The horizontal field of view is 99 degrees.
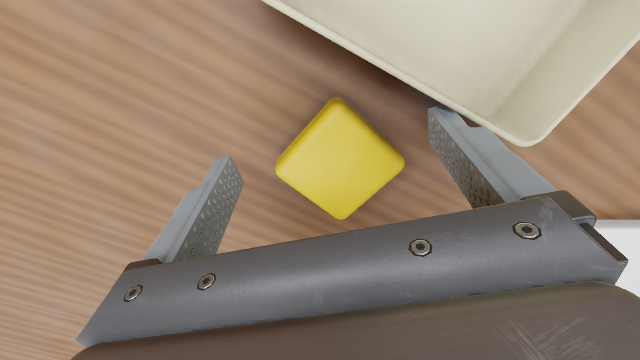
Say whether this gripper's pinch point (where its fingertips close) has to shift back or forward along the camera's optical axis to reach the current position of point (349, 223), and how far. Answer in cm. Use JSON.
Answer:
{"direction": "forward", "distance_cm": 5.9}

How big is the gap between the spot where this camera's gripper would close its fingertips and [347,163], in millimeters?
17

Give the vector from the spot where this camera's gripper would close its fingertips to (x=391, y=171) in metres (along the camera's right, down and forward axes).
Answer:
(0.039, 0.012, 0.012)

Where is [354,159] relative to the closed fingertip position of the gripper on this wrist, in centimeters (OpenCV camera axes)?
(1.6, 0.5, 0.8)

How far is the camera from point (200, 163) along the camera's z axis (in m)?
0.184

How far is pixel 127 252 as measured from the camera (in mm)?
223

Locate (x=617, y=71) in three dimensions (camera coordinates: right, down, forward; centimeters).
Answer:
(17.2, -6.3, 15.7)

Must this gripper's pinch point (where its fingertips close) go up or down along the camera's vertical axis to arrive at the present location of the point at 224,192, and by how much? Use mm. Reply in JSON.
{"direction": "down", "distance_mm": 24}

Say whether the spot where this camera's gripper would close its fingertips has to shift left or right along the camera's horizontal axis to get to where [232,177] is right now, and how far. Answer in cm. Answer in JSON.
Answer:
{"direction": "left", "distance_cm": 5.3}

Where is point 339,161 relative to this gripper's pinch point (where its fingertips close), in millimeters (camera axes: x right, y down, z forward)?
(7, 7, 8)

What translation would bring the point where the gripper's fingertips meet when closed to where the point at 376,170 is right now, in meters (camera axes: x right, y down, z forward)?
(0.030, 0.012, 0.011)

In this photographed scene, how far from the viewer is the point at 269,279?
0.202 feet

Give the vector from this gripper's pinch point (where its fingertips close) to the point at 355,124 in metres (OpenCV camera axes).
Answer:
(0.015, -0.013, -0.002)

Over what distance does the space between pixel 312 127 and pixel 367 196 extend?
0.056 m

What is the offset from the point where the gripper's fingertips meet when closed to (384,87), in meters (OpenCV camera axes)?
(0.034, -0.037, 0.009)

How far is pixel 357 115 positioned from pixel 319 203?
0.060 metres

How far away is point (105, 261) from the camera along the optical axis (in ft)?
0.749

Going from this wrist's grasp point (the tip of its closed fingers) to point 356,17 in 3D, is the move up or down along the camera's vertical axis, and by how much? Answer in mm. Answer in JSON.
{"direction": "up", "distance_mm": 66}

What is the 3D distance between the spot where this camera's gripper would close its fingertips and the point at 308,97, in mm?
36

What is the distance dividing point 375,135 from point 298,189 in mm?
57
